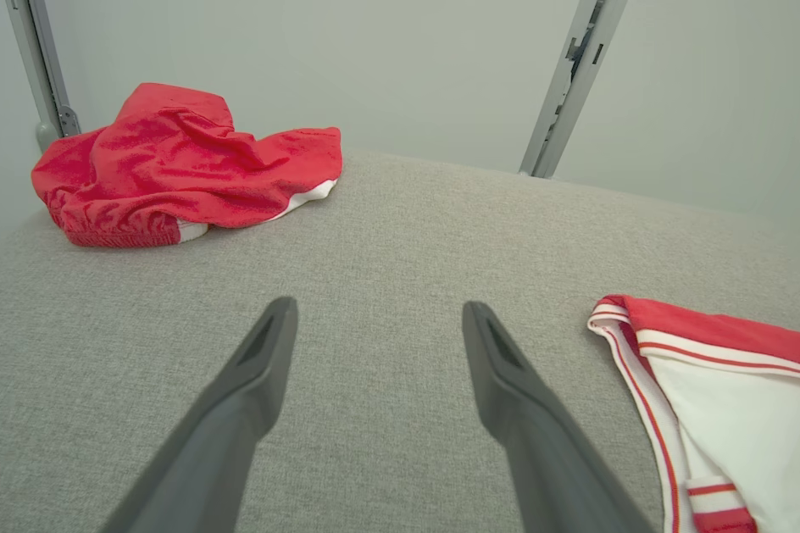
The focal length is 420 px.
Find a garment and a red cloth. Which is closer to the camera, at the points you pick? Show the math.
Garment: at (758, 408), depth ≈ 23.4 cm
Red cloth: at (180, 166), depth ≈ 34.1 cm
Depths: 23.4 < 34.1
Closer to the camera: garment
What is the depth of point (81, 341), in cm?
23.6
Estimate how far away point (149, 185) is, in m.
0.307
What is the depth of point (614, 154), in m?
0.854
